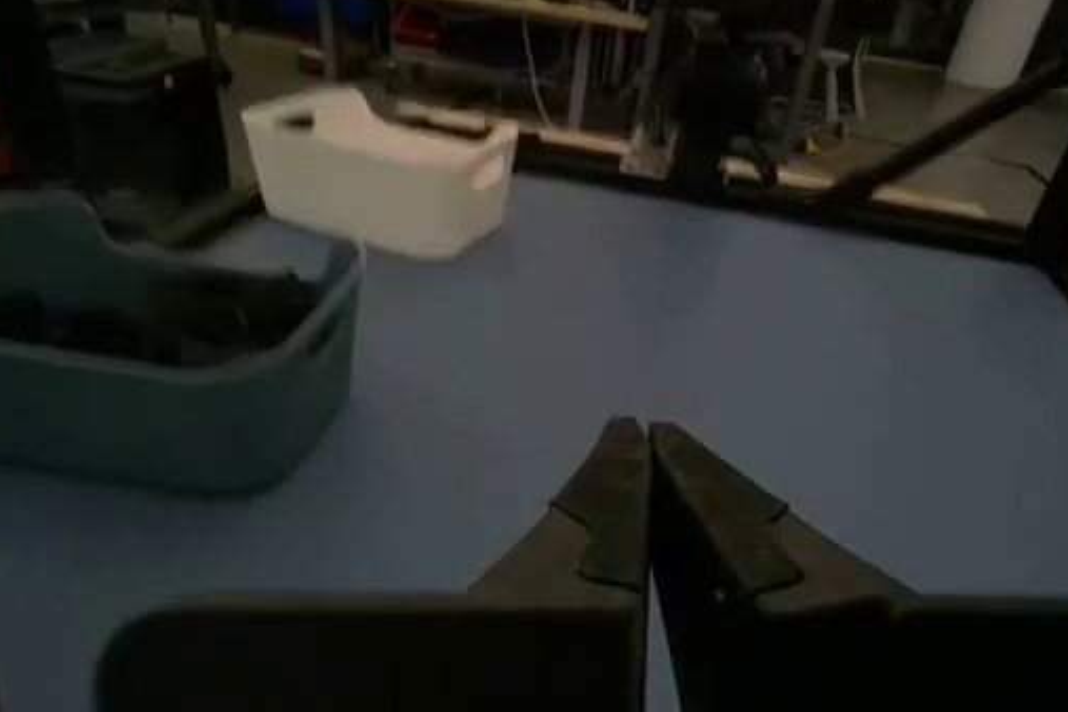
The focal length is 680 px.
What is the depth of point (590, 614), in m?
0.04
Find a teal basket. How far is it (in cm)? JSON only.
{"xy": [209, 428], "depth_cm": 28.7}
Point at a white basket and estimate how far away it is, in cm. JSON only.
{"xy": [390, 186], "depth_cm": 50.6}
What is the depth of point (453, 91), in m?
3.80
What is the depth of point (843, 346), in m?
0.51
